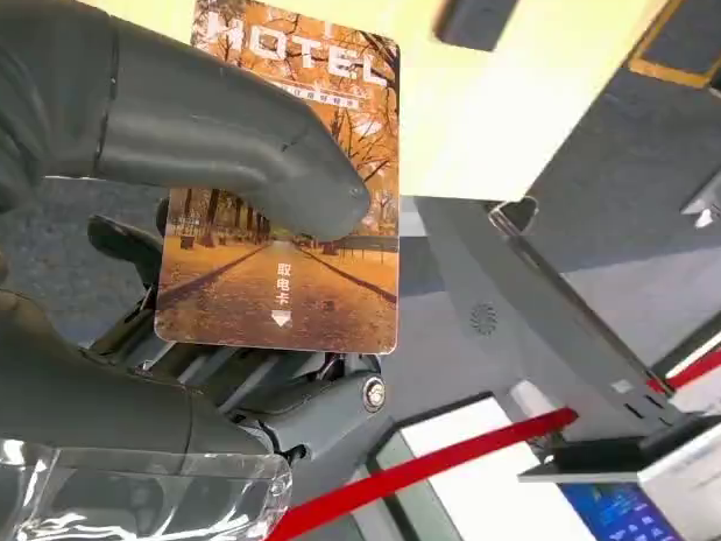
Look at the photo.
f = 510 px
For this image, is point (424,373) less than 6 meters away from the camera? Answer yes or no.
Yes.
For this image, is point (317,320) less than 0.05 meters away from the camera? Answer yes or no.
No.
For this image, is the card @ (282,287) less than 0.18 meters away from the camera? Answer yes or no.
Yes.
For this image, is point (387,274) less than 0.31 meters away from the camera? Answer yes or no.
Yes.
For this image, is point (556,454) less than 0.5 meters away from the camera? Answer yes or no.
No.
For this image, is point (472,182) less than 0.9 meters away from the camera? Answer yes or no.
Yes.
